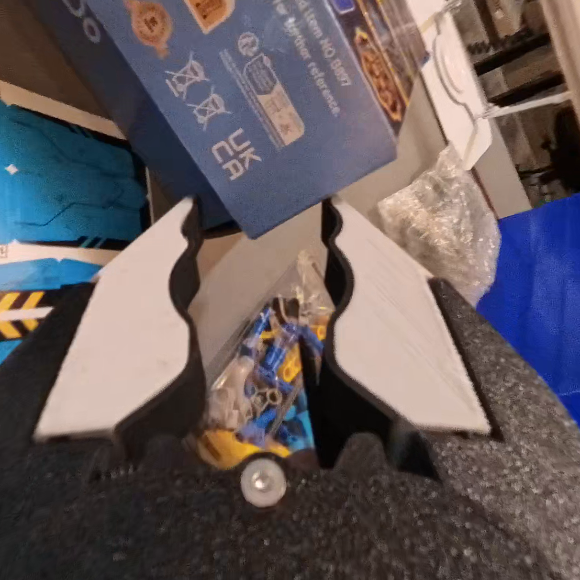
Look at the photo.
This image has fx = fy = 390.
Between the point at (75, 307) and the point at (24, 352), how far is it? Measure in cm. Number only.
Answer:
1.3
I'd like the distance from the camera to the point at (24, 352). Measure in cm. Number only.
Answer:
7.4
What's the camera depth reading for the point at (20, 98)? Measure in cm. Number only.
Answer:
12.2
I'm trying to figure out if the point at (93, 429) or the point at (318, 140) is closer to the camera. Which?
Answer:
point at (93, 429)
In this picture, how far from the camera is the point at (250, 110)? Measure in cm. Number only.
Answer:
11.0
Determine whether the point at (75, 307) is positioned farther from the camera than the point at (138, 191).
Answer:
no
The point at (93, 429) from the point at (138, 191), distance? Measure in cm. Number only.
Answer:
12.0
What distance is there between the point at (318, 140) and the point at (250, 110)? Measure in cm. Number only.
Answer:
2.3
